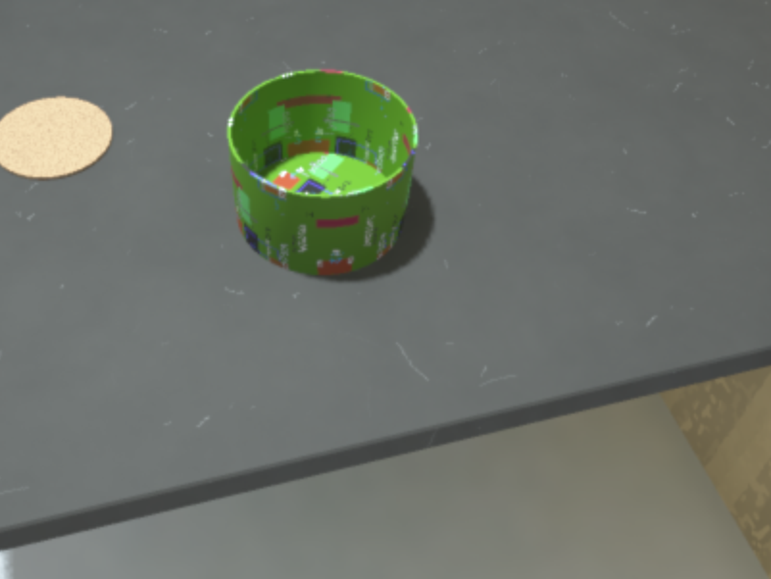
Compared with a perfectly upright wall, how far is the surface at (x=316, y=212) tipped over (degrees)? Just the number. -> 1
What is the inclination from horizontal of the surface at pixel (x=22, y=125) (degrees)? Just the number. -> 0
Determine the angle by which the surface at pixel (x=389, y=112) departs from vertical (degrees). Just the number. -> 1
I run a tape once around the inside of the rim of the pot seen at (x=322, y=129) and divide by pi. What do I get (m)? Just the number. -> 0.14
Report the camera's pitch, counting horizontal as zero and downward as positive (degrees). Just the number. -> 51
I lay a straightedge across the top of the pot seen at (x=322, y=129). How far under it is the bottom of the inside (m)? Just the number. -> 0.09
